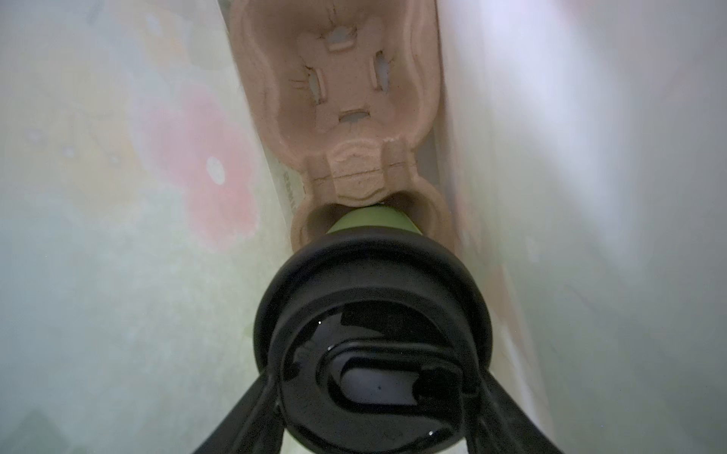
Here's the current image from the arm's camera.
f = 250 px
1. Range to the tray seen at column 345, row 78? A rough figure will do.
approximately 160 millimetres
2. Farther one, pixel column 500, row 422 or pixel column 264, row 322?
pixel column 264, row 322
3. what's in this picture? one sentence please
a green cup-like thing with a shiny black top sits in a brown molded cardboard carrier, between pale surfaces with a soft flowery print.
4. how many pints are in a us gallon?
8 pints
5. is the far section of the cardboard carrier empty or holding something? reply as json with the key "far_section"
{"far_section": "empty"}
